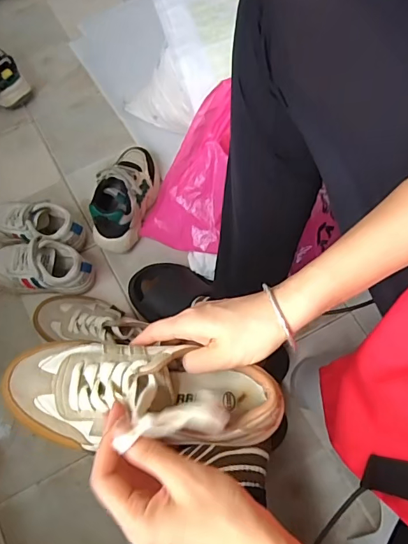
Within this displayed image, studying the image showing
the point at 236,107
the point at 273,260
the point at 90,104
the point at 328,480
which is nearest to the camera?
the point at 236,107

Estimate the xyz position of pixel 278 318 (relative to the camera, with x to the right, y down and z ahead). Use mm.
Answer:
(51, 33, 302)

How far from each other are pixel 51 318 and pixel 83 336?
0.068 meters

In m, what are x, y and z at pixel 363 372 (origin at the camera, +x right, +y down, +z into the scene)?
(0.139, 0.090, 0.390)

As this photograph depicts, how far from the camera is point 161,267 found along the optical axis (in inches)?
26.64

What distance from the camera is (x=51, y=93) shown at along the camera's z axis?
2.650ft

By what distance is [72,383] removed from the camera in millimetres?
327

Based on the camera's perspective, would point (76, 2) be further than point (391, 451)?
Yes

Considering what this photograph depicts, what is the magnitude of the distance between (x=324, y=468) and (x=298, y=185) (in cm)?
38.9

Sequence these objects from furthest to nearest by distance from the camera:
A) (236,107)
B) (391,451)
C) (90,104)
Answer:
(90,104)
(236,107)
(391,451)

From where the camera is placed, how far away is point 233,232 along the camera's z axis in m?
0.486

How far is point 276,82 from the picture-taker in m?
0.398

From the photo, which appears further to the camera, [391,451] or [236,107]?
[236,107]

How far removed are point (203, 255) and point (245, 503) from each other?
1.436 feet

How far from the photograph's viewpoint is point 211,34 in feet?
2.006

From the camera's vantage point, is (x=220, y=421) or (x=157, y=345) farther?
(x=157, y=345)

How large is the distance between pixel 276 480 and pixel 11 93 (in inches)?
31.38

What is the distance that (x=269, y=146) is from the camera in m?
0.432

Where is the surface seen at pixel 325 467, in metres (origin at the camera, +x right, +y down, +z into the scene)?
(0.164, 0.269, 0.589)

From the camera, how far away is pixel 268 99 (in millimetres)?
407

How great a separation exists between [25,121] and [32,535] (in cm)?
70.2

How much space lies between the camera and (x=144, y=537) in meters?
0.237

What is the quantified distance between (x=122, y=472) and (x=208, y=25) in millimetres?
597
